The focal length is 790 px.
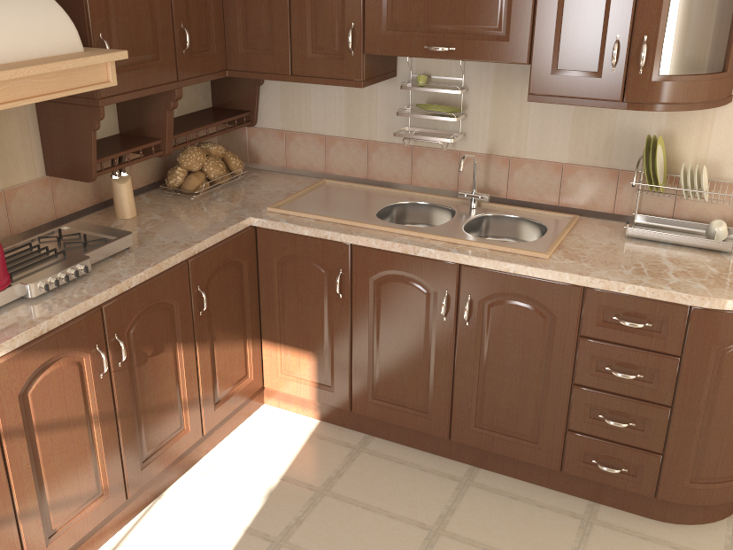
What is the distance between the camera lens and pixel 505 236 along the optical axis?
2990mm

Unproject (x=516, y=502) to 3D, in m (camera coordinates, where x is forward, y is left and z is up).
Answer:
(2.72, -0.52, -0.78)

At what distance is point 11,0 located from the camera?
2.13 m

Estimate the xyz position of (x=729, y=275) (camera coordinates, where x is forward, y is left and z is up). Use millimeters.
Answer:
(2449, -1111, 0)

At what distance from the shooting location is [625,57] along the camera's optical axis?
2438 mm

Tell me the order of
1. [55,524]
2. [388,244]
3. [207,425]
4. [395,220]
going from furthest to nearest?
1. [395,220]
2. [207,425]
3. [388,244]
4. [55,524]

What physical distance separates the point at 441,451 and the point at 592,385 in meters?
0.67

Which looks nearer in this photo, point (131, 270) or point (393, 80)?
point (131, 270)

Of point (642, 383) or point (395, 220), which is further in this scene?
point (395, 220)

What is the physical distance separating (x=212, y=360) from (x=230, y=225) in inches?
19.6

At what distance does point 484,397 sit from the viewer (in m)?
2.75

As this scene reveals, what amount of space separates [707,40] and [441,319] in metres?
1.20

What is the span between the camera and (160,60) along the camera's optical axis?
108 inches

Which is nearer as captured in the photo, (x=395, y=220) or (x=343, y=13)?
(x=343, y=13)

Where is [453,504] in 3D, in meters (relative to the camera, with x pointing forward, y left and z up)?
(2.71, -0.30, -0.79)

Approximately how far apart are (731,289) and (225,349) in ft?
5.62

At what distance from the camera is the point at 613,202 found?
114 inches

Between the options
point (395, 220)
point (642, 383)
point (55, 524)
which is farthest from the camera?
point (395, 220)

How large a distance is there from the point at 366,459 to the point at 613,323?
1.05 m

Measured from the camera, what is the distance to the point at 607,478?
2645 millimetres

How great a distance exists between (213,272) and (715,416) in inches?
66.8

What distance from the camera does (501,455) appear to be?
283 cm

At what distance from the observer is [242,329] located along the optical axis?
118 inches
